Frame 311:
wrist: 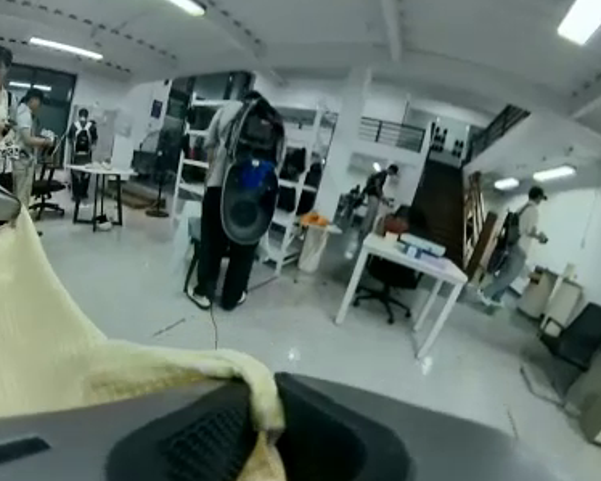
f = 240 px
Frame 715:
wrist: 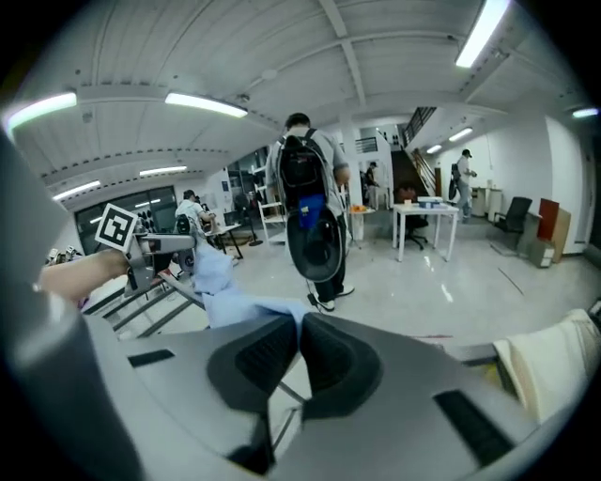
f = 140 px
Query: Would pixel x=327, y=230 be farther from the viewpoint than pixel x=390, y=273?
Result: nope
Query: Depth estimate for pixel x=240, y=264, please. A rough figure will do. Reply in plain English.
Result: From the viewpoint of this photo, pixel x=240, y=264 is 2.7 m away.
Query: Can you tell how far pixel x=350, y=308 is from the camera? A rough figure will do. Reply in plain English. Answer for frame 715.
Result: The scene depth at pixel x=350, y=308 is 1.2 m.
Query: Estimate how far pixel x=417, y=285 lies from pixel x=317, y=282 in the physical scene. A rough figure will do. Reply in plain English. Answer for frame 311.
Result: In the real scene, pixel x=317, y=282 and pixel x=417, y=285 are separated by 1.1 m, point to point.
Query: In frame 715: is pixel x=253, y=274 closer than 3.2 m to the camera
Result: yep
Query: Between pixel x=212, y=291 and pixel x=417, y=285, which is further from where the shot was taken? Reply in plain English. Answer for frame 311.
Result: Of pixel x=417, y=285 and pixel x=212, y=291, the one with the larger depth is pixel x=417, y=285.
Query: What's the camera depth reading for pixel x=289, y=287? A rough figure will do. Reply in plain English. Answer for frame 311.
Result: The camera sees pixel x=289, y=287 at a depth of 2.5 m.
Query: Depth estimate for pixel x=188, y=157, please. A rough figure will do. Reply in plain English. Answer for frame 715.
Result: The estimated depth of pixel x=188, y=157 from the camera is 2.9 m.
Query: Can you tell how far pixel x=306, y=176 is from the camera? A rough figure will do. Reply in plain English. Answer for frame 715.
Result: The scene depth at pixel x=306, y=176 is 0.8 m.
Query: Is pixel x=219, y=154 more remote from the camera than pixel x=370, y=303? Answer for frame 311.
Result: nope
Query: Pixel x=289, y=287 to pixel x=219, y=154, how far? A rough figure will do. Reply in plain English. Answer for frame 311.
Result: The real-world distance between pixel x=289, y=287 and pixel x=219, y=154 is approximately 1.5 m.
